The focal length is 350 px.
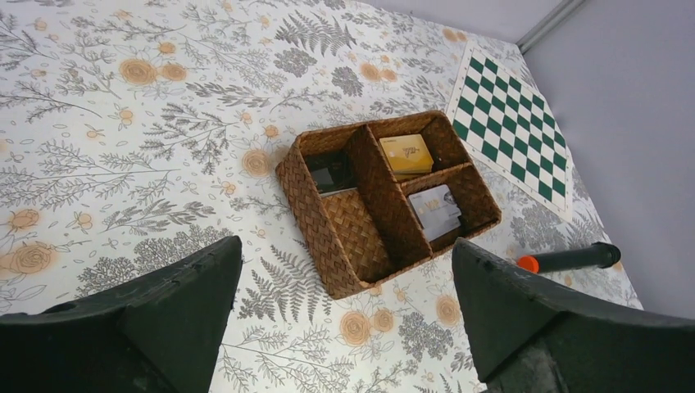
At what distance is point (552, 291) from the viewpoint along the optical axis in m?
0.089

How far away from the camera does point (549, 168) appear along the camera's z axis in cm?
74.5

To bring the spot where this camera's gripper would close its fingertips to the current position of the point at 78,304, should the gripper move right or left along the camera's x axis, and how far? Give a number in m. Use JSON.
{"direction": "left", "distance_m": 0.057}

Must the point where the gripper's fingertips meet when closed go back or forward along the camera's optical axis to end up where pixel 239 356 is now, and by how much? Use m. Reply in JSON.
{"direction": "forward", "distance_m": 0.206}

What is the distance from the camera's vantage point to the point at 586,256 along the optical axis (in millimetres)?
619

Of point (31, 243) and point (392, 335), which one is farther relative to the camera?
point (392, 335)

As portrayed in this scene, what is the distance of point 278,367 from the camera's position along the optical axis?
1.204 ft

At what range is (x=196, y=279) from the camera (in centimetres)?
10.4

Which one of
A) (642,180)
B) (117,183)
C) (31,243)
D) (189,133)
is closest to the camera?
(31,243)

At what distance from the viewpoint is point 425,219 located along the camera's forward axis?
51.7cm

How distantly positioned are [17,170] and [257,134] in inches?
9.65

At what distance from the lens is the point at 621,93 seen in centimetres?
74.0

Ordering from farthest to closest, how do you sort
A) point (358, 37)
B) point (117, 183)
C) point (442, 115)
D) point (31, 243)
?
point (358, 37), point (442, 115), point (117, 183), point (31, 243)

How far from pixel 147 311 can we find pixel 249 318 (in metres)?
0.317

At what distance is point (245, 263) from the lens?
39.5 cm

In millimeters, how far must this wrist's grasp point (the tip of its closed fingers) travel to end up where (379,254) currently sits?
332

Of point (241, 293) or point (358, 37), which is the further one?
point (358, 37)

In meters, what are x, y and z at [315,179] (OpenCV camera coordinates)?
(-0.044, -0.027, 0.458)

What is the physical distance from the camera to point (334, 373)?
38.9 centimetres

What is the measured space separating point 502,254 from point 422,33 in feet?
1.571

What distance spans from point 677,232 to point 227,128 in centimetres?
82.4

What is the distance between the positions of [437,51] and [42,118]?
2.201ft

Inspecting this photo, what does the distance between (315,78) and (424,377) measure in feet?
1.488

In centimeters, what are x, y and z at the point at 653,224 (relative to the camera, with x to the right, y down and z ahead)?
(60.6, 4.9, 69.4)

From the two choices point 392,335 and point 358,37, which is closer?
point 392,335

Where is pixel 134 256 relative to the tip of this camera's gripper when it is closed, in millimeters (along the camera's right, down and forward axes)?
(-212, 38, 201)

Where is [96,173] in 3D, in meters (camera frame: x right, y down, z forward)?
(-0.264, -0.028, 0.365)
